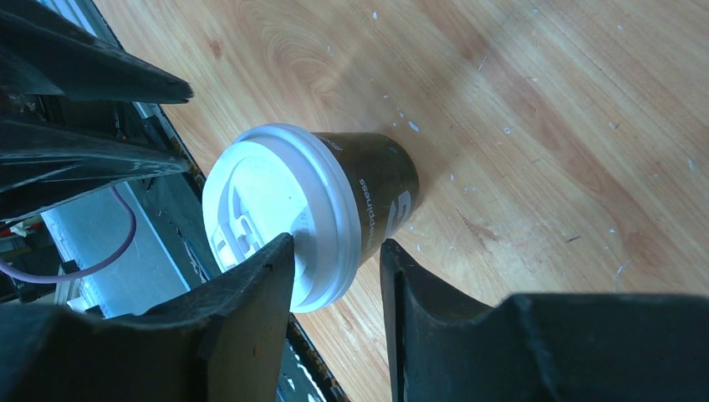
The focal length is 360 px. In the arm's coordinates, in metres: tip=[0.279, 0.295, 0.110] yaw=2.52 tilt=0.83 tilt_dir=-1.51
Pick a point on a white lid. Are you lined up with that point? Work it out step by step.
White lid: pixel (277, 186)
Going straight down, the gripper lands at: (336, 242)
Error right in the image: about -0.022 m
Error up in the image: about 0.024 m
Image right, in the arm's axes = (cos(yaw), sin(yaw)) = (cos(2.52), sin(2.52)) = (-0.813, 0.582)
Image up, in the arm's axes = (-sin(yaw), cos(yaw)) = (-0.582, -0.813)
Move = error right * image right + error up * image up = -0.022 * (-0.813, 0.582) + 0.024 * (-0.582, -0.813) = (0.004, -0.032) m
Target = tip + move = (0.279, 0.295) + (0.004, -0.032) = (0.283, 0.263) m
Length of the move = sqrt(0.004^2 + (-0.032)^2) = 0.032 m
Lined up (within 0.02 m)? 0.032 >= 0.02, so no
